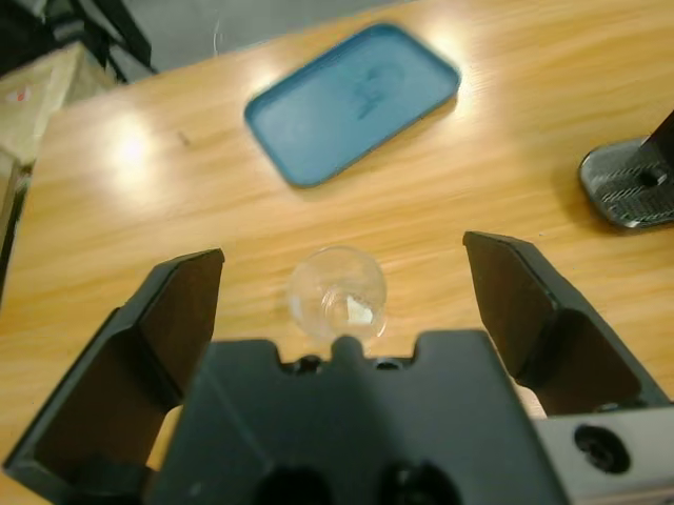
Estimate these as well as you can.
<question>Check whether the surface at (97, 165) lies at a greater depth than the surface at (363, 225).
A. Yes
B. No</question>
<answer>A</answer>
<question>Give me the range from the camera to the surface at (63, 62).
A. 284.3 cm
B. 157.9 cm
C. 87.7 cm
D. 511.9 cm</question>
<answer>C</answer>
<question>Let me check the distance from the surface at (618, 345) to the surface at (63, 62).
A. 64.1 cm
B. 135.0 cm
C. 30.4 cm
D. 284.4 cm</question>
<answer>B</answer>
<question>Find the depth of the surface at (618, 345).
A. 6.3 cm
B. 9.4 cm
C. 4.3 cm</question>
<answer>A</answer>
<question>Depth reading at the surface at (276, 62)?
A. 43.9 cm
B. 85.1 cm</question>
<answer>A</answer>
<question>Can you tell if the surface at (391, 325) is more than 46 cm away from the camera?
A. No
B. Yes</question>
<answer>A</answer>
